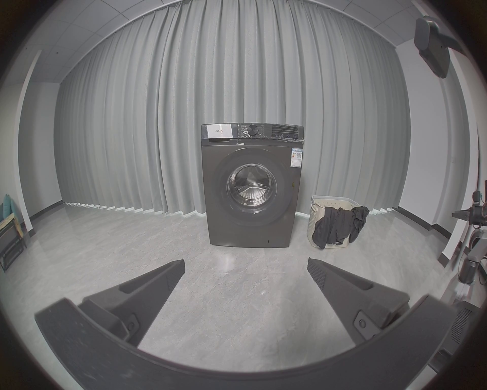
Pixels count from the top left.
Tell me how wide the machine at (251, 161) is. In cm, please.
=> I'd estimate 58.5 centimetres.
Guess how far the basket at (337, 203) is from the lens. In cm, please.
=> 99.2 centimetres.
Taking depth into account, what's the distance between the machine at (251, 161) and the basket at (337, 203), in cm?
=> The distance is about 85.0 centimetres.
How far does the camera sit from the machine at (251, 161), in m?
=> Somewhere near 0.738 metres.
